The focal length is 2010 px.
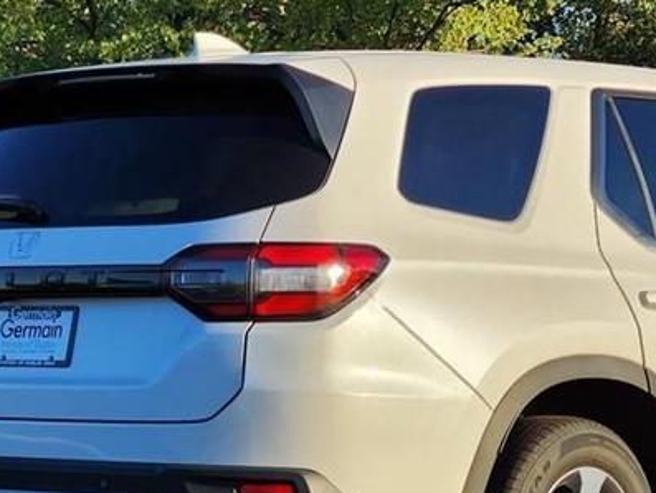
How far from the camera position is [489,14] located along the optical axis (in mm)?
26178

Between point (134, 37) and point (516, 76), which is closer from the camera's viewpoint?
point (516, 76)

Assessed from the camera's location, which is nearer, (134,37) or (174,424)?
(174,424)

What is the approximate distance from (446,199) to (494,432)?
70cm

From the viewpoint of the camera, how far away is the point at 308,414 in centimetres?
543

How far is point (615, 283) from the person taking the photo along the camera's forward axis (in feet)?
20.3

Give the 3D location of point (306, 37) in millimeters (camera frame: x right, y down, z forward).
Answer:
(-282, -2833, 27590)

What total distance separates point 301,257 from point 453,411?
642 mm

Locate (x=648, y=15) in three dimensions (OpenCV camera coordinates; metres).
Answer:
(4.69, -3.38, 29.38)

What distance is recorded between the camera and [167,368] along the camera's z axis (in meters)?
5.55

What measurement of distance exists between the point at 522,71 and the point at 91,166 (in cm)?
140

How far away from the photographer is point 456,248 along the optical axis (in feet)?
19.0

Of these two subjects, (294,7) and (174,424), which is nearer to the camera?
(174,424)

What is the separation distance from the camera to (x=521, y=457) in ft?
19.3

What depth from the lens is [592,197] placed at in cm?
631

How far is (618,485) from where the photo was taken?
616 cm

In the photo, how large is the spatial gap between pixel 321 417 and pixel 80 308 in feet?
2.71

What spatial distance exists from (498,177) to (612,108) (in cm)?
66

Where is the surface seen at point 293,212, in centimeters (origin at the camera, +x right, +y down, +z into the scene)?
(-9, -9, 556)

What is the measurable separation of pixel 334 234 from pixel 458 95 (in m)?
0.85

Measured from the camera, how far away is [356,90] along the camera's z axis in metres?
5.88
